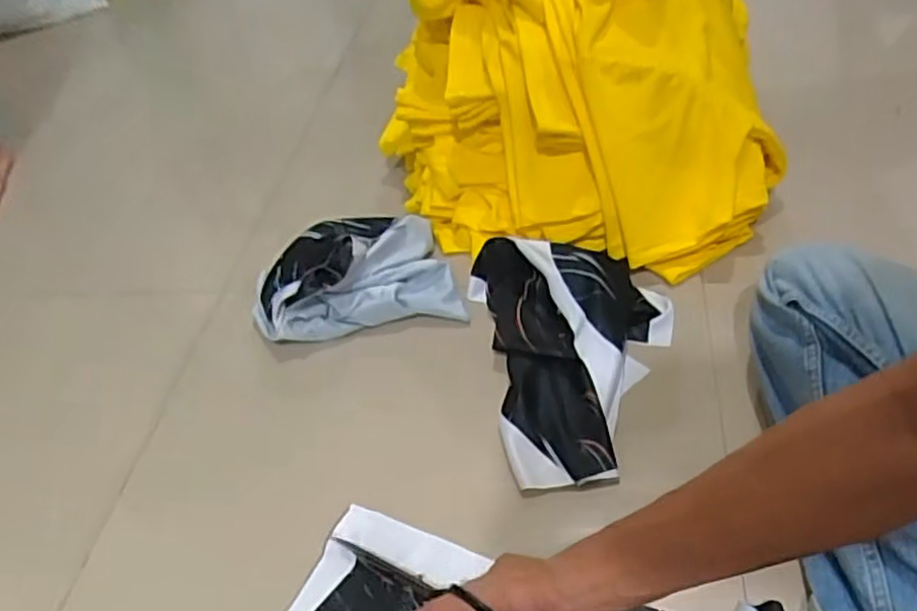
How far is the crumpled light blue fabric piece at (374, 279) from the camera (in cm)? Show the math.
Opposite edges: (254, 313), (457, 283)
True size ≈ 24.3 cm
Size in pixels = √((457 − 254)² + (313 − 283)²) = 205 px
Focal length ≈ 710 px
Depth = focal length × true size ÷ size in pixels = 710 × 24.3 ÷ 205 = 84.2 cm
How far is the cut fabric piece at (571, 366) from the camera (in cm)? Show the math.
Opposite edges: (538, 240), (538, 494)
True size ≈ 27.1 cm
Size in pixels = 494 − 240 = 254 px
Depth = focal length × true size ÷ size in pixels = 710 × 27.1 ÷ 254 = 75.8 cm
